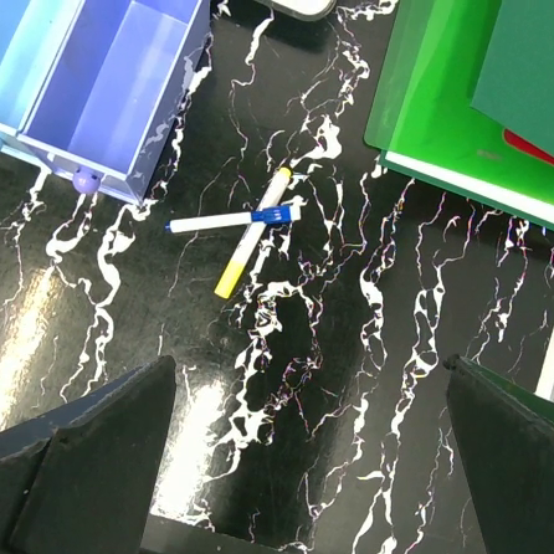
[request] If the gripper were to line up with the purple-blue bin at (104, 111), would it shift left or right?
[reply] Going by the photo, left.
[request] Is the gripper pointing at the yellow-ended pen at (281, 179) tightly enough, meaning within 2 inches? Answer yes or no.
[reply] no
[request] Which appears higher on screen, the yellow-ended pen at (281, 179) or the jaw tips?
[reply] In the picture, the yellow-ended pen at (281, 179) appears higher than the jaw tips.
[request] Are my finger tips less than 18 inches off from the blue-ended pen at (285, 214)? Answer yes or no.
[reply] yes
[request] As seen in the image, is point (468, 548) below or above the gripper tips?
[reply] Point (468, 548) appears below the gripper tips in the image.
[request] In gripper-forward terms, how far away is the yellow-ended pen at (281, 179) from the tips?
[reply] Roughly 27.1 centimeters ahead of the tips.
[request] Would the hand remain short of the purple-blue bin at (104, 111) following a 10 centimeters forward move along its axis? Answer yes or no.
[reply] yes
